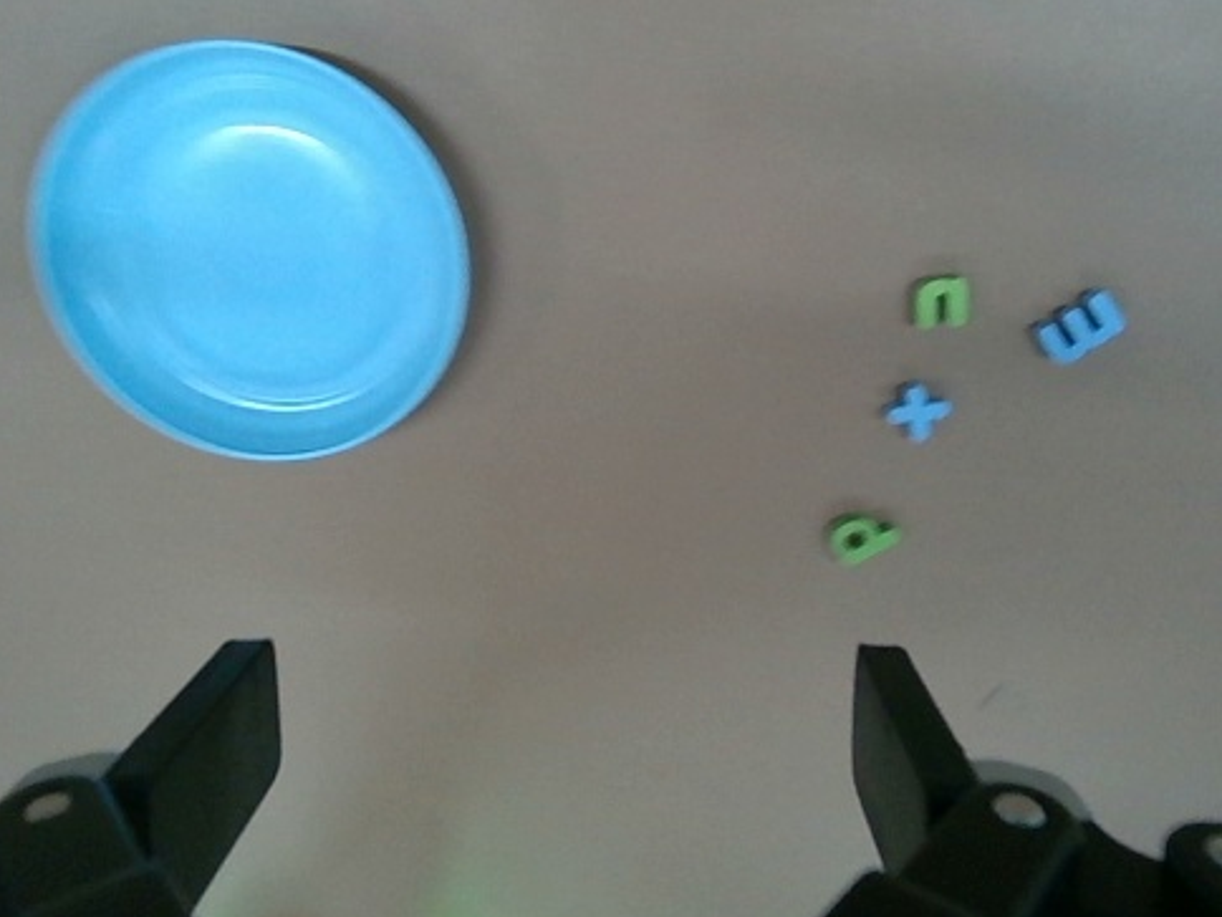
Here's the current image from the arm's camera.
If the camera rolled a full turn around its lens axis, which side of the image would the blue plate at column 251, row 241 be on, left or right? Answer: Left.
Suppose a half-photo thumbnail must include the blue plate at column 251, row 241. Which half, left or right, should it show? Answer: Left.
